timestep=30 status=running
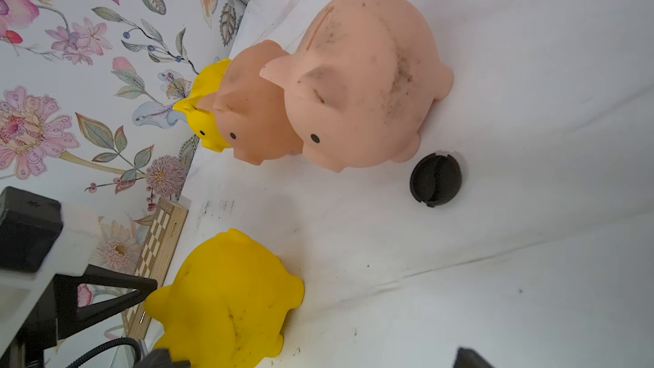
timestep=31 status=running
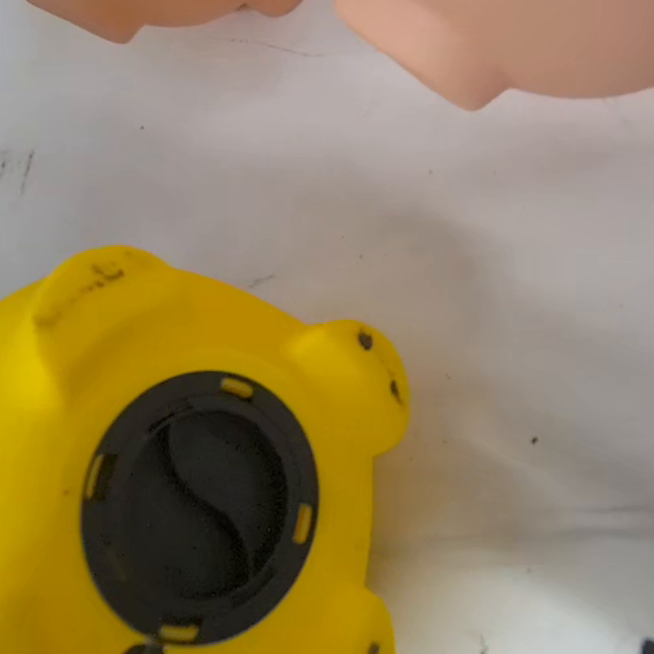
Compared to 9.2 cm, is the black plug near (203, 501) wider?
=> No.
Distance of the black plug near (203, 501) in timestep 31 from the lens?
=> Approximately 12.5 cm.
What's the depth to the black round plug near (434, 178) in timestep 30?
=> Approximately 20.9 cm.
